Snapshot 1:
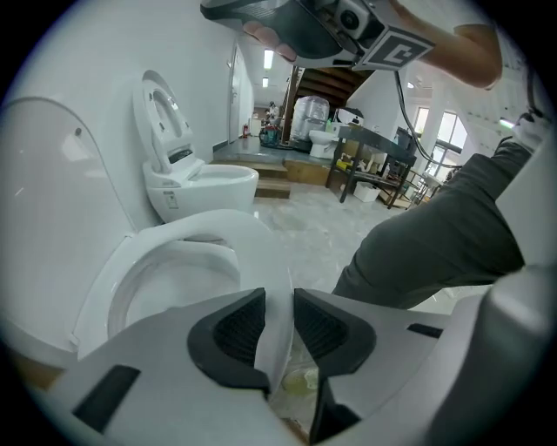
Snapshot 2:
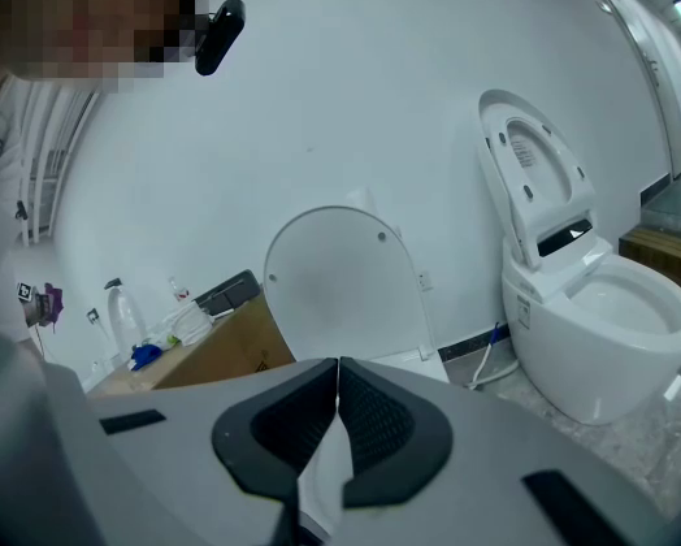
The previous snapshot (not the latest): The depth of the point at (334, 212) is 1.3m.
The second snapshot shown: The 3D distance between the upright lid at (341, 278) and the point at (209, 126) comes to 0.9m.
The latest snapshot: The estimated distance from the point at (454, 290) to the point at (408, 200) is 0.4m.
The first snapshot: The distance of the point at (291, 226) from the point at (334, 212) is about 0.6m.
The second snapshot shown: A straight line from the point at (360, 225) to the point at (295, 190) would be 0.4m long.
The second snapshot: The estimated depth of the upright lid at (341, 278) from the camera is 0.4m.
